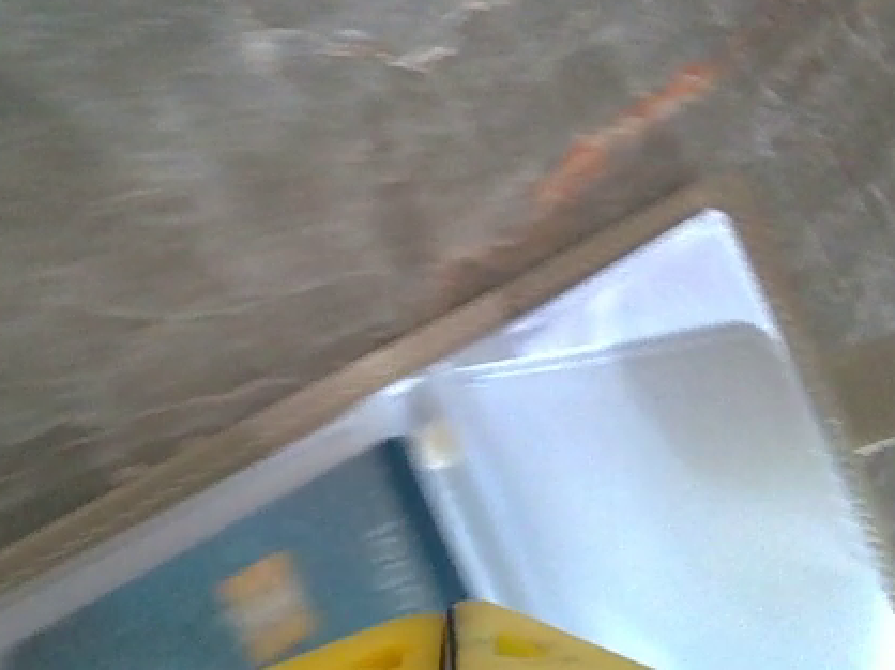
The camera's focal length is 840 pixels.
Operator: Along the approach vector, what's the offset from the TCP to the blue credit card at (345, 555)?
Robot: ~0.8in
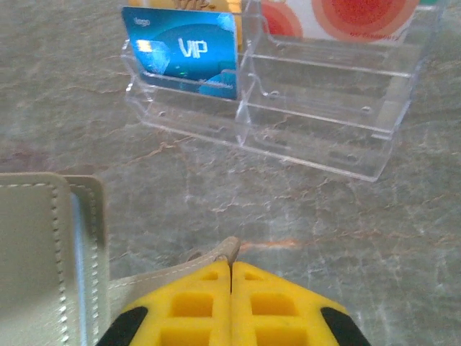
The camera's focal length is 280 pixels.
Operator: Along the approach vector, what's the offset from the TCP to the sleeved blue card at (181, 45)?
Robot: ~5.6in
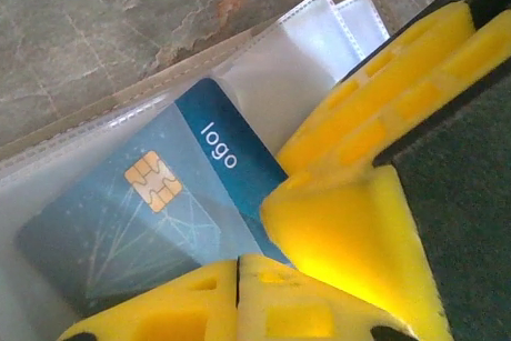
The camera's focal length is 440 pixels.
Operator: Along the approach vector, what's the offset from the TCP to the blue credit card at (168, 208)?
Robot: ~0.4in
